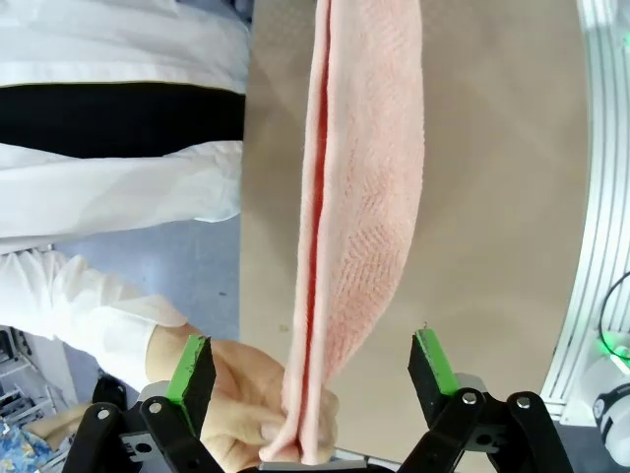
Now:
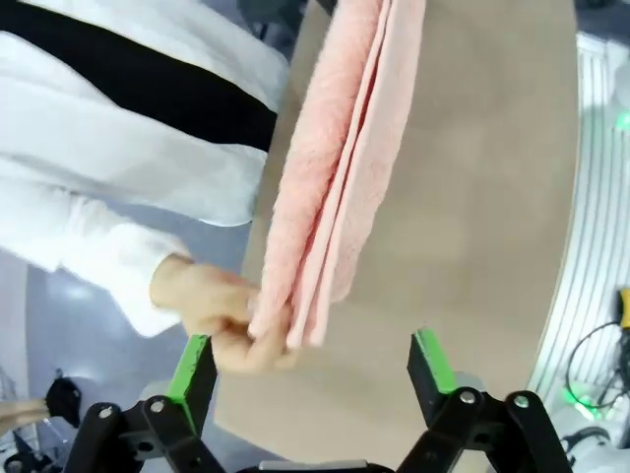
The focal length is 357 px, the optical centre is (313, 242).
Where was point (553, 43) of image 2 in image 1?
out of view
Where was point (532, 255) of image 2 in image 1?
[550, 207]
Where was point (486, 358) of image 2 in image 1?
[510, 324]
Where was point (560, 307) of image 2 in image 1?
[587, 254]
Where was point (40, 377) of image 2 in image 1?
[84, 380]
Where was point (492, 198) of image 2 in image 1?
[498, 147]
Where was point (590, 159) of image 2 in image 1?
[602, 84]
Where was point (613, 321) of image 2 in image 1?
out of view
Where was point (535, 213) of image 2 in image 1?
[549, 158]
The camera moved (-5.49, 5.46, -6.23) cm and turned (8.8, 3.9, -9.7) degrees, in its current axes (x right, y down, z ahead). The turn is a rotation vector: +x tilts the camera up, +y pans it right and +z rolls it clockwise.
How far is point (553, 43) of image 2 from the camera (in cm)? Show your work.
Match in image 1: out of view, so can't triangulate
Estimated depth: about 51.8 cm
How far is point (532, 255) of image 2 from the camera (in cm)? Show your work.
Match in image 1: (550, 207)
Lens distortion: too large to triangulate
Estimated depth: about 54.4 cm
